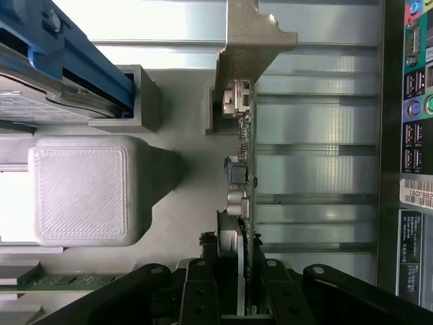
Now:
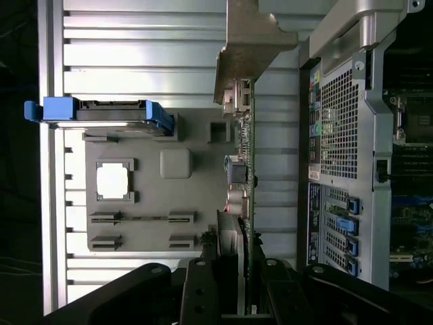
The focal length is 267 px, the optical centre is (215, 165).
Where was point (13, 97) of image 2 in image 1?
out of view
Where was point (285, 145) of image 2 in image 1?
[350, 140]
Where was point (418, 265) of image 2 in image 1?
out of view
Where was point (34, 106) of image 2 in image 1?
out of view
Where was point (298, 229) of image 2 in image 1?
hidden
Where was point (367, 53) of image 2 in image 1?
out of view
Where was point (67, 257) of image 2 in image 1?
out of view
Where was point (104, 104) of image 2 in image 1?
out of view
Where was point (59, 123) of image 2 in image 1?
out of view
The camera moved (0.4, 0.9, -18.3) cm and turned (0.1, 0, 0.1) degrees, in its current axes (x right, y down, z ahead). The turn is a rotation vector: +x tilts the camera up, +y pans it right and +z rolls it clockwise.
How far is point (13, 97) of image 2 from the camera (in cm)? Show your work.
Same point in image 1: out of view, so can't triangulate
Depth by eye ~ 123.5 cm
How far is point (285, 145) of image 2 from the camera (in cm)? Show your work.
Same point in image 1: (350, 140)
Lens distortion: small
Without the rotation = (350, 140) rotated by (-0.1, 0, -0.1) degrees = (350, 140)
Shift in x = 350 - 285 = 65 px
Pixels from centre = 350 - 215 = 135 px
Depth = (focal length * move right - pixels from centre * move ahead) / shift = (267 * 0.4 - 135 * (-18.3)) / 65 = (106.8 - (-2470.5)) / 65 = 2577.3 / 65 = 39.7 cm
